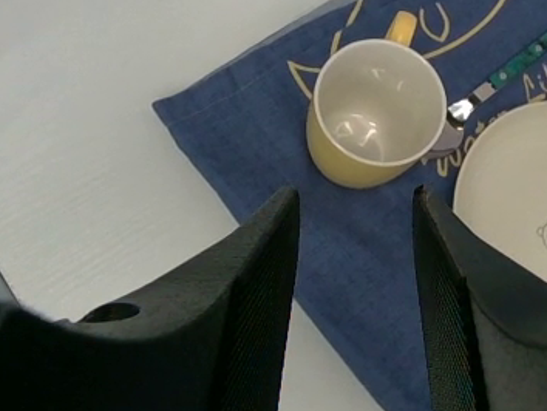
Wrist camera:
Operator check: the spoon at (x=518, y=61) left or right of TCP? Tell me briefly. To center on the spoon at (x=518, y=61), the arm must translate right.
